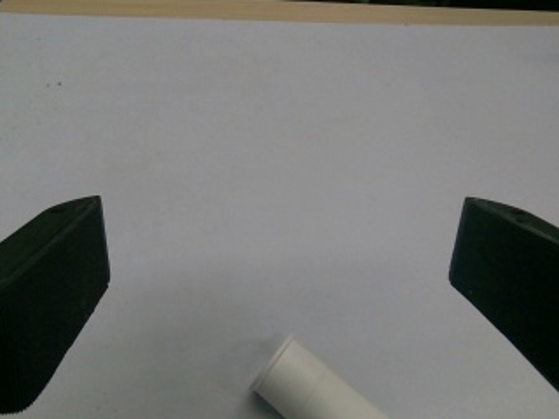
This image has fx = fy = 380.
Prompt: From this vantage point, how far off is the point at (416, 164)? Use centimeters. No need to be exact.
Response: approx. 27 centimeters

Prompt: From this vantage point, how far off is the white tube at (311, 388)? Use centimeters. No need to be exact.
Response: approx. 14 centimeters

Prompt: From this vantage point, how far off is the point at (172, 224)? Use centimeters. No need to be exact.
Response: approx. 20 centimeters

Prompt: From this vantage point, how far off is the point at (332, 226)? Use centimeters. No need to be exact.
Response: approx. 22 centimeters

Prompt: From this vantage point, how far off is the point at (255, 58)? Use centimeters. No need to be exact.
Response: approx. 32 centimeters

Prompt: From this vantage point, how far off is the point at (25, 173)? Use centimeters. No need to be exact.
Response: approx. 20 centimeters

